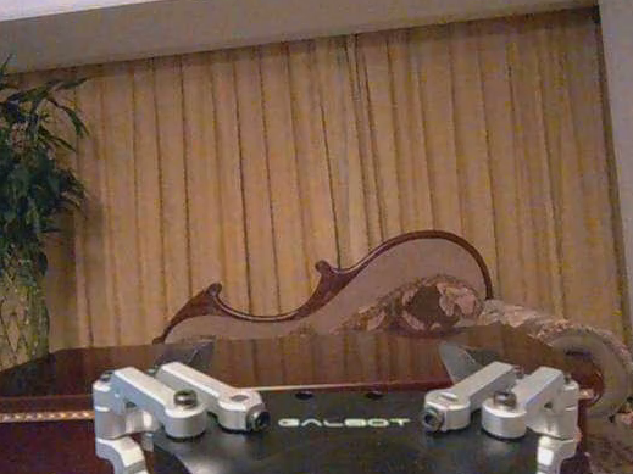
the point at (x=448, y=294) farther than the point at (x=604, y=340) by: 0.64 m.
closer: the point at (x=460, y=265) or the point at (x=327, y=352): The point at (x=327, y=352).
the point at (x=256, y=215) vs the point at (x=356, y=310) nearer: The point at (x=356, y=310).
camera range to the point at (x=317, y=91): 2.97 m.
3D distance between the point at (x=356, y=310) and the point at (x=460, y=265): 0.55 m.
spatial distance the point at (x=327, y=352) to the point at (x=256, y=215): 2.02 m.
